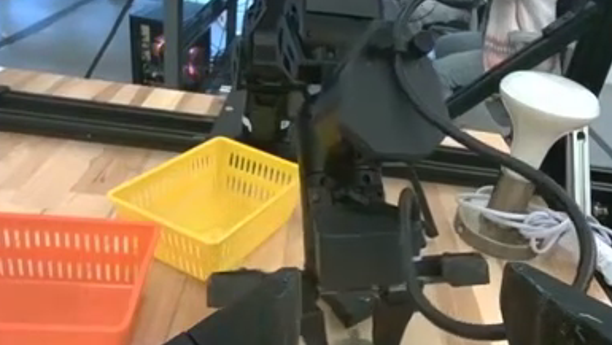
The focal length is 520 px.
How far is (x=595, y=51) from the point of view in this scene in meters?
0.531

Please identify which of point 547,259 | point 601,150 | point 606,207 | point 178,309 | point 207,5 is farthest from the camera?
point 601,150

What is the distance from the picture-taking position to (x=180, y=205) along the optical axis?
0.514 m

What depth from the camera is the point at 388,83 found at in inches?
10.63

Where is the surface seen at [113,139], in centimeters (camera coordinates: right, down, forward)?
(-22.3, -3.8, 63.2)

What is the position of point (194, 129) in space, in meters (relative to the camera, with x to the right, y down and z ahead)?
(-0.137, -0.053, 0.666)

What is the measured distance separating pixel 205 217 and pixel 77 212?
11.8 cm

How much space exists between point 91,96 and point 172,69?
126.7 centimetres

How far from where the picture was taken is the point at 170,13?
6.112 feet

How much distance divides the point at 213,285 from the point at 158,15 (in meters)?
2.289

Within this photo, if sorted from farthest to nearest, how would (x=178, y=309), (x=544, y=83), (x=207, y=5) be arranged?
(x=207, y=5) > (x=544, y=83) > (x=178, y=309)

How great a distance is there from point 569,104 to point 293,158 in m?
0.308

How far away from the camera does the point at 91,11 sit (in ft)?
13.289

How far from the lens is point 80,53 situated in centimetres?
329.4

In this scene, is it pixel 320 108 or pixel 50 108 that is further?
pixel 50 108

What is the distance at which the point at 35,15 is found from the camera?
380.7cm

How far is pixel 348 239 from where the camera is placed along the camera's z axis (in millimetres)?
275

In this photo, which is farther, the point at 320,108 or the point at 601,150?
the point at 601,150

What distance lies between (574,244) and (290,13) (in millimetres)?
371

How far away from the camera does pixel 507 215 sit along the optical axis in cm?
50.8

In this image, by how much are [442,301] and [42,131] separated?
49.0 centimetres

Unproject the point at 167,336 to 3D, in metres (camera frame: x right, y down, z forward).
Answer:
(-0.101, 0.121, 0.387)

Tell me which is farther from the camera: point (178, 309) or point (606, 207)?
point (606, 207)
